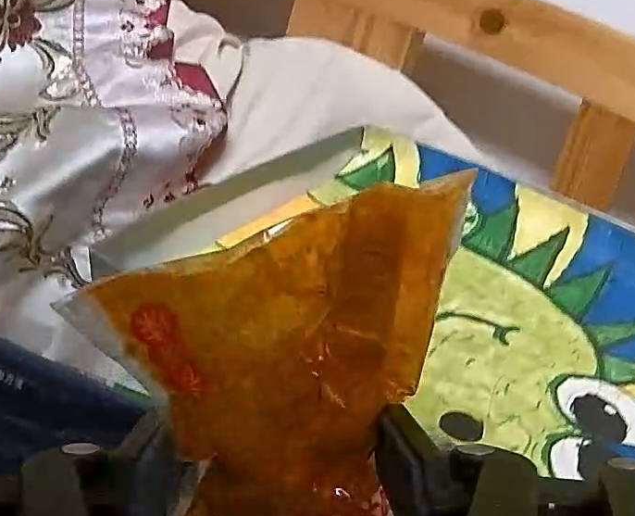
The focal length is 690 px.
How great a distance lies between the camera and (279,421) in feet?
0.412

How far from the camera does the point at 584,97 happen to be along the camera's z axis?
1.450ft

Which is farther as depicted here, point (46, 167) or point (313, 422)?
point (46, 167)

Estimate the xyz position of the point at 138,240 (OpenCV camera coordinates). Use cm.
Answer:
(-9.0, -0.9, 34.3)

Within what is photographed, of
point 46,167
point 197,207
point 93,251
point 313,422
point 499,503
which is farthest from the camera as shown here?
point 197,207

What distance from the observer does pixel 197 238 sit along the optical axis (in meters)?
0.378

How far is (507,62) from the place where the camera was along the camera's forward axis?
0.468 meters

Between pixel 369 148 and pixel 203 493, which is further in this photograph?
pixel 369 148

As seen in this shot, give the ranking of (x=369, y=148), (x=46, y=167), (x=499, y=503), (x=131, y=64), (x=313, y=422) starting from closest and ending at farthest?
(x=499, y=503)
(x=313, y=422)
(x=46, y=167)
(x=131, y=64)
(x=369, y=148)

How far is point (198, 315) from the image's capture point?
0.386ft

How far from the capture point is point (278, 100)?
47.8cm

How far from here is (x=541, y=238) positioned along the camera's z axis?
422mm

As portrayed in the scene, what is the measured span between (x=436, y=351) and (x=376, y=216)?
0.738 ft

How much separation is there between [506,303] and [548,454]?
115 millimetres

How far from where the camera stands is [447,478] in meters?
0.100

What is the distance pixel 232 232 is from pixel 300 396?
28.1 centimetres

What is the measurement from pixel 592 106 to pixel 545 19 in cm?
6.9

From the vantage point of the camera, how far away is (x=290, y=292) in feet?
0.392

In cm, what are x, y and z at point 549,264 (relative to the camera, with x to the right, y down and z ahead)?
(14.2, 0.4, 40.8)

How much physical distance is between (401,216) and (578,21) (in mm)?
388

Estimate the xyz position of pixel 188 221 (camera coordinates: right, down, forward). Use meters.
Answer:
(-0.070, -0.020, 0.370)

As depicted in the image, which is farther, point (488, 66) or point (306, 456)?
point (488, 66)

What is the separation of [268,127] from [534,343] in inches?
9.00
